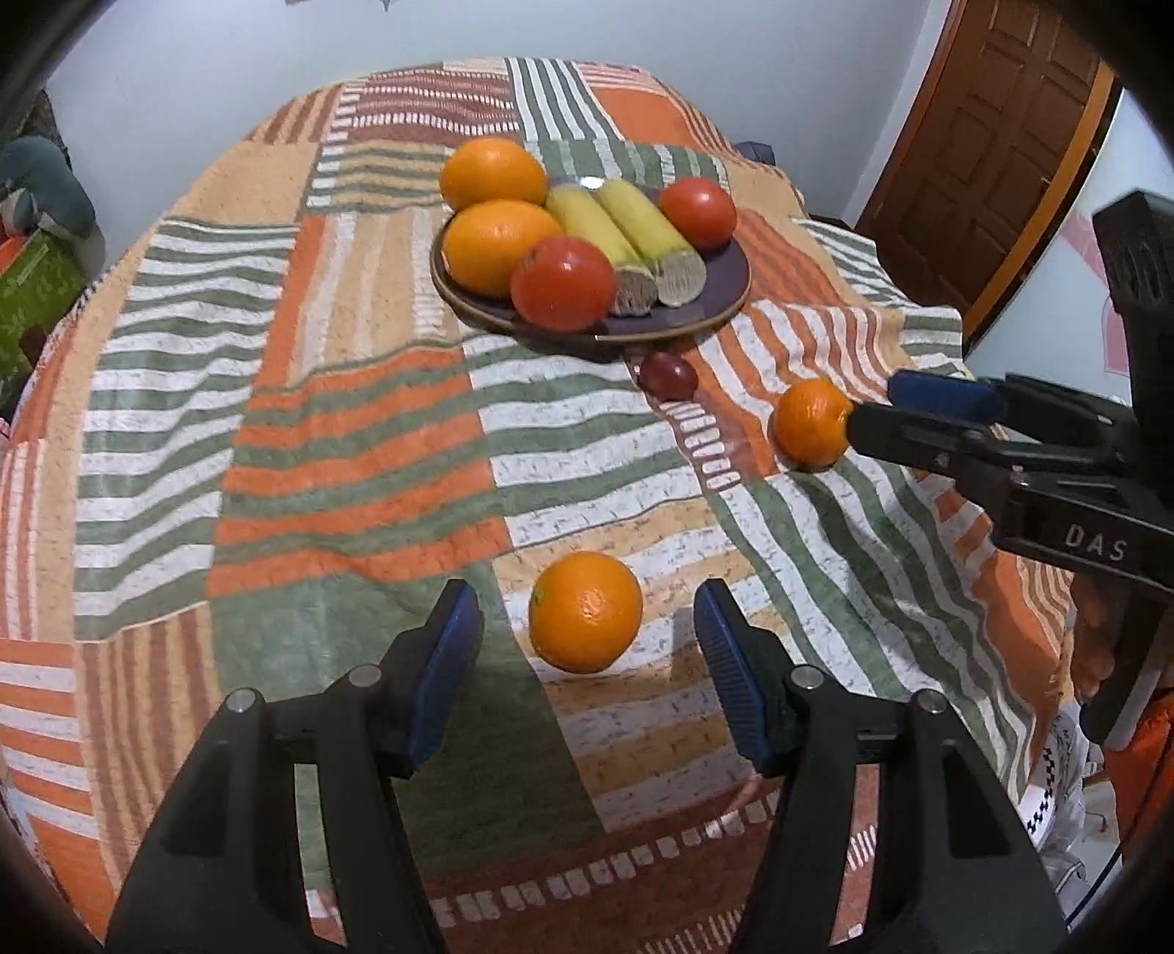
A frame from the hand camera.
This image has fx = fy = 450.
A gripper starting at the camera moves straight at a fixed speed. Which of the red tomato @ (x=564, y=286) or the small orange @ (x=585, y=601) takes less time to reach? the small orange
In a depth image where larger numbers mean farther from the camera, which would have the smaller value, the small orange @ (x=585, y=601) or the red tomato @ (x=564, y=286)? the small orange
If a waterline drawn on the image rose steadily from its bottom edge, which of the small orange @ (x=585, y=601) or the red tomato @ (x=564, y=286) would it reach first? the small orange
